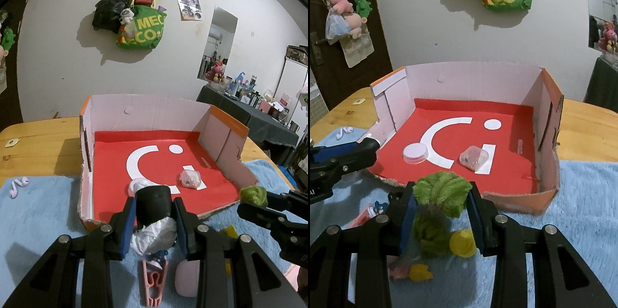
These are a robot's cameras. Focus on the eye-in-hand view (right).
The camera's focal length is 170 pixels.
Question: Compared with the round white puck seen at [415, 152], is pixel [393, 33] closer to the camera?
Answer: No.

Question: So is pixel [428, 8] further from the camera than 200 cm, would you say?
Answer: No.

